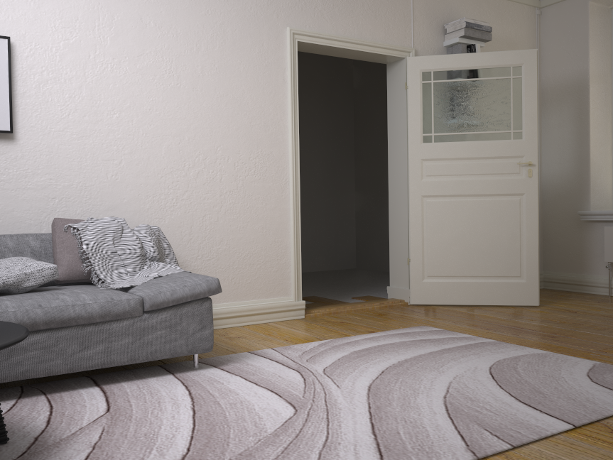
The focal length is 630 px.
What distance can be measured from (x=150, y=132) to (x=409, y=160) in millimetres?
2249

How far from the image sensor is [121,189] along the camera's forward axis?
13.9 feet

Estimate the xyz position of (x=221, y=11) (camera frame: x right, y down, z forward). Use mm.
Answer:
(-618, -1591, 4595)

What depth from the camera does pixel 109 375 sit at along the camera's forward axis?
10.9 ft

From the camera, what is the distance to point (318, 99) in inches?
354

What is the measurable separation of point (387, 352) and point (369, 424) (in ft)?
4.09

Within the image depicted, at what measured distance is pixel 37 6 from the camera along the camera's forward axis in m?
3.97

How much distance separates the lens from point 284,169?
16.0 feet

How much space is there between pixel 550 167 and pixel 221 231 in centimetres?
364

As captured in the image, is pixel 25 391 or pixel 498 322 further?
pixel 498 322

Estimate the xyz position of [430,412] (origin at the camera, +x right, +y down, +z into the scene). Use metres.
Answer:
(0.51, 0.75, 2.56)

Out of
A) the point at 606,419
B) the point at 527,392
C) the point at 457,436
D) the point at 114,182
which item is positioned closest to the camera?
the point at 457,436

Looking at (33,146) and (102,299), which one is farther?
(33,146)

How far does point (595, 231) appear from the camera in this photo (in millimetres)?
5951

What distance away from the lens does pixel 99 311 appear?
3.05 metres

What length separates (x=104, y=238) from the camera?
3.71 metres

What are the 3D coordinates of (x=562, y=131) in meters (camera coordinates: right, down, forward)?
(2.58, -0.99, 6.23)

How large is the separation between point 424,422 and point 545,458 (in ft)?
1.62

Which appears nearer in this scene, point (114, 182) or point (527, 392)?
point (527, 392)

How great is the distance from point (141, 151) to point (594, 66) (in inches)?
173

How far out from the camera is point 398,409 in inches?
102

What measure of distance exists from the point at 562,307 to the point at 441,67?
229 centimetres

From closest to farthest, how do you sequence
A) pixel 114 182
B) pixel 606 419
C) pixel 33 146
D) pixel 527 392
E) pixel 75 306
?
pixel 606 419 → pixel 527 392 → pixel 75 306 → pixel 33 146 → pixel 114 182
